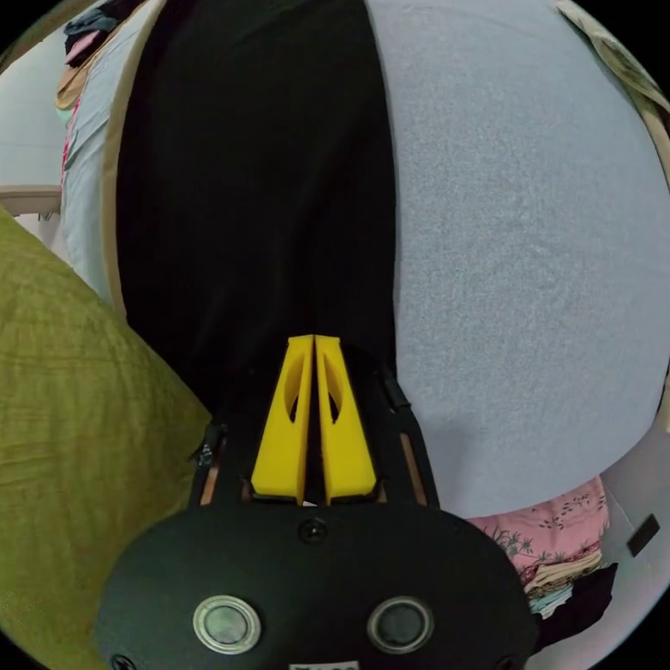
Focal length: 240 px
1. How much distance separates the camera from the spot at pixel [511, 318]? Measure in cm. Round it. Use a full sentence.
From the viewpoint of this photo, the spot at pixel [511, 318] is 28 cm away.
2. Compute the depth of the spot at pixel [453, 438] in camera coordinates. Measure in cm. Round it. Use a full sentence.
By my estimate, the spot at pixel [453, 438] is 34 cm from the camera.
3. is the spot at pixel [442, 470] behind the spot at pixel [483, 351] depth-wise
Yep.
